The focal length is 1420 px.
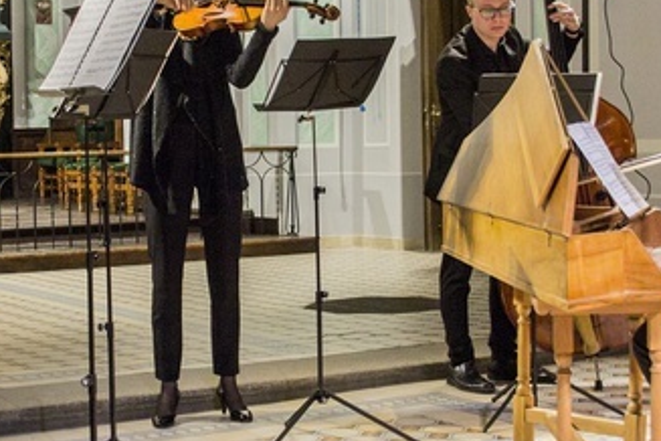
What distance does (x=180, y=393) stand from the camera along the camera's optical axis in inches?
225

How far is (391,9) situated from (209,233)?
7.33m

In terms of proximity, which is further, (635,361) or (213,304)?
(213,304)

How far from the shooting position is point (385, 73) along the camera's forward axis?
40.8ft

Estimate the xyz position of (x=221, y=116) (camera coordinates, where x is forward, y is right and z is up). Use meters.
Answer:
(5.35, -0.41, 0.39)

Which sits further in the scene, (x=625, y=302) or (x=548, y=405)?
(x=548, y=405)

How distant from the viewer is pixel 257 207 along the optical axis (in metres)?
13.2

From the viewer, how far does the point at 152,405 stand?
18.7 feet

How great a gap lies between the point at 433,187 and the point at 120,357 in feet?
5.92

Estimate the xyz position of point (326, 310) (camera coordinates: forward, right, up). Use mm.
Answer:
(8340, -26, -527)

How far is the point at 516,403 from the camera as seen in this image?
5.06 meters

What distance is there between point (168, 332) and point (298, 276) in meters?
5.13

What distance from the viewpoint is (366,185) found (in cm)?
1259

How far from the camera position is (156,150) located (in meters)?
5.28

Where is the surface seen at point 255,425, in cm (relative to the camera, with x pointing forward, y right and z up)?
(552, -29, -80)

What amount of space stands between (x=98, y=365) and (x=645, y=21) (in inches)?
157

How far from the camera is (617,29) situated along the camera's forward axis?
8546mm

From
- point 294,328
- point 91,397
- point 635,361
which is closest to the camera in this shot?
point 91,397

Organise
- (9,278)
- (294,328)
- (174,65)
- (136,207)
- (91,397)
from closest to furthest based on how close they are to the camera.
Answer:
(91,397)
(174,65)
(294,328)
(9,278)
(136,207)

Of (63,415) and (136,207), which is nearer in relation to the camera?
(63,415)

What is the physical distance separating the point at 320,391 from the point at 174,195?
35.6 inches

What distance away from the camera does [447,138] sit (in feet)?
19.7

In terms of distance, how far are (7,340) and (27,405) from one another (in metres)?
2.01
